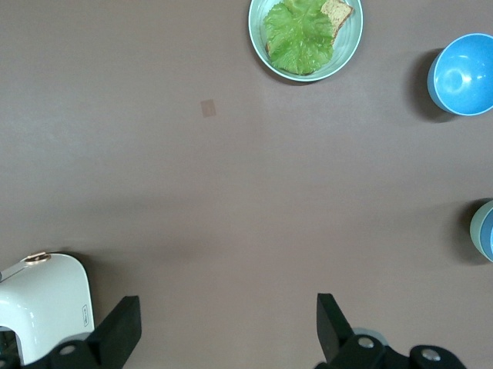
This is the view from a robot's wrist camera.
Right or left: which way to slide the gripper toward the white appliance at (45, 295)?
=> left
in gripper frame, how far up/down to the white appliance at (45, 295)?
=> down by 135 millimeters
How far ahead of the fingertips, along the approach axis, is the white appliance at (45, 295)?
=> 292 millimeters
